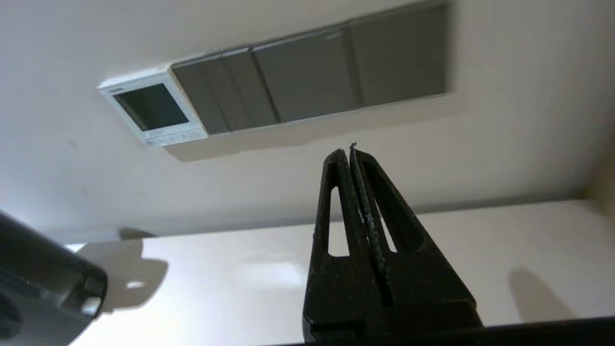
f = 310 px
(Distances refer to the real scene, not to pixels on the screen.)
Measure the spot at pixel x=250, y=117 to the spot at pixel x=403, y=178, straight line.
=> 21.4 cm.
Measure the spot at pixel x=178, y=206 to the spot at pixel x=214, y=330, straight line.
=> 20.3 cm.
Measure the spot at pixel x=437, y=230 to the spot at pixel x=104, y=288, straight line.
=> 54.2 cm.
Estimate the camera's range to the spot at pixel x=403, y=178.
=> 40.9 cm.
